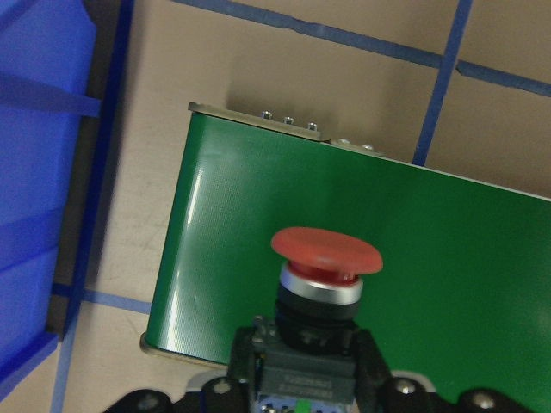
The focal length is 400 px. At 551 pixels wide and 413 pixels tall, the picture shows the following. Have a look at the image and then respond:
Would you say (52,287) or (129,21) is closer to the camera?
(129,21)

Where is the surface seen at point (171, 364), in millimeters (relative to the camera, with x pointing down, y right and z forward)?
(131, -89, 335)

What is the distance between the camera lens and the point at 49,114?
9.95 inches

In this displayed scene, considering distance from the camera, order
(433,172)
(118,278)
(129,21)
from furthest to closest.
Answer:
(118,278), (129,21), (433,172)

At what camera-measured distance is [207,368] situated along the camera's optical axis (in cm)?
25.8

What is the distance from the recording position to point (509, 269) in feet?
0.83

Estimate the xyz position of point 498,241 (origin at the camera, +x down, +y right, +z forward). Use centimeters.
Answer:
(2.1, 13.9, 25.0)

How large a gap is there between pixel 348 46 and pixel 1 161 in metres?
0.24

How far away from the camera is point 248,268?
9.87 inches

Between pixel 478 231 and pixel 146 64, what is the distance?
25.6cm

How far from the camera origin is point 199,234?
0.809 feet

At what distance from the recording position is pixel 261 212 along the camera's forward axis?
0.805 feet

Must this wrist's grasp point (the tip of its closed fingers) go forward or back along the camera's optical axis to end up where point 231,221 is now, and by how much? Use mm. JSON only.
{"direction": "forward", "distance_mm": 86}

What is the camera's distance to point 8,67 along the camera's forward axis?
197 mm

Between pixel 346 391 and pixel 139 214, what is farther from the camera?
pixel 139 214

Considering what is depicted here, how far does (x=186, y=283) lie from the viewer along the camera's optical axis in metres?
0.25

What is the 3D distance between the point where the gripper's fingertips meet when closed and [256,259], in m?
0.10

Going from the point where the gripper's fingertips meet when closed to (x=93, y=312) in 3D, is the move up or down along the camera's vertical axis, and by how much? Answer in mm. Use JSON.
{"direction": "down", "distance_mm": 28}

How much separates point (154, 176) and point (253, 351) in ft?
0.67

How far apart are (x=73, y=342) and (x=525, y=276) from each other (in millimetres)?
343

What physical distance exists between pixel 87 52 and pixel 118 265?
0.526 feet

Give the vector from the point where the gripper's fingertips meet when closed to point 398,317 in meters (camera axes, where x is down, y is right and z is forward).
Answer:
(0.013, 0.065, 0.097)

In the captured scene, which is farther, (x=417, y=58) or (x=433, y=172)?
(x=417, y=58)

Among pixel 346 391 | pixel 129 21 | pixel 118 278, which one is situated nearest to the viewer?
pixel 346 391

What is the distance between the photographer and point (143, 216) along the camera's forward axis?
31.4cm

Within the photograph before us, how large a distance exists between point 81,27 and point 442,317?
303mm

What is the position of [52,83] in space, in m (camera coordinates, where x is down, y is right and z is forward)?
(-0.076, -0.137, 0.242)
